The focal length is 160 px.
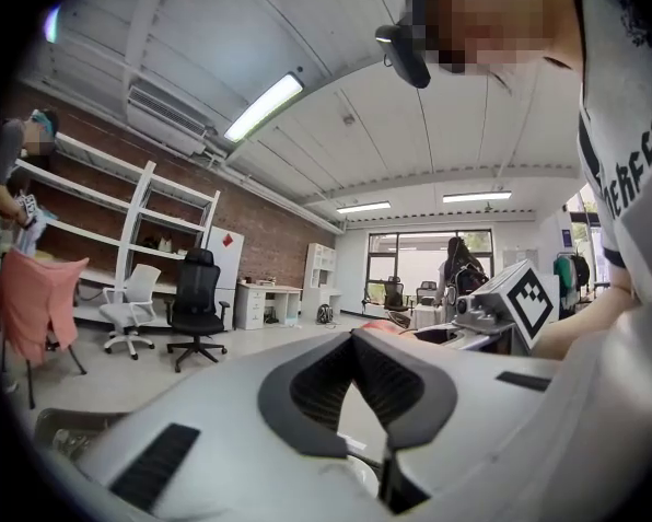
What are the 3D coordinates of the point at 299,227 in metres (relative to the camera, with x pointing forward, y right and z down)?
(3.862, -0.647, -0.807)

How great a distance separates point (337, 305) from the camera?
4237 mm

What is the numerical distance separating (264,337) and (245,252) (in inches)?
59.18

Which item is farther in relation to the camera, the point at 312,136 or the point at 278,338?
the point at 278,338

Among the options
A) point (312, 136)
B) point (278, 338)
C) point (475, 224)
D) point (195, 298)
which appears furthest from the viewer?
point (475, 224)

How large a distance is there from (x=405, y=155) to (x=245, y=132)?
6.654 feet

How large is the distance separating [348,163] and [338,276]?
2994 mm

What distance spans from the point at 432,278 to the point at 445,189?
201.1 cm

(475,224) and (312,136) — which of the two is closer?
(312,136)

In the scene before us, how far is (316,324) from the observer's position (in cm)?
313.9

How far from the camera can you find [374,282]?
13.397ft

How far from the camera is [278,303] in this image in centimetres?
302.9

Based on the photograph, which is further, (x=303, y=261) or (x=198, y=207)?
(x=303, y=261)

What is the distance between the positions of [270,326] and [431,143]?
3600 millimetres

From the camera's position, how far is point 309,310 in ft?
12.104

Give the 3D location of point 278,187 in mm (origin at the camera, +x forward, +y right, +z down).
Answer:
(3331, -1057, -1578)

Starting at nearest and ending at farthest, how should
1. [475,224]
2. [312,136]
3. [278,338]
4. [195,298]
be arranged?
[195,298]
[312,136]
[278,338]
[475,224]

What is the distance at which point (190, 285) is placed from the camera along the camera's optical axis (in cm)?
145.7

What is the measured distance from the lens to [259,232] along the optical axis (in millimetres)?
3050

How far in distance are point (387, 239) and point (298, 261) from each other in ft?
7.806

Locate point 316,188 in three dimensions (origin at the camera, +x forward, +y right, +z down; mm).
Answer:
(3188, -208, -1480)

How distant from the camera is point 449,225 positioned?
10.666ft

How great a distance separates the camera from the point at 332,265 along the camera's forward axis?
443.7 cm
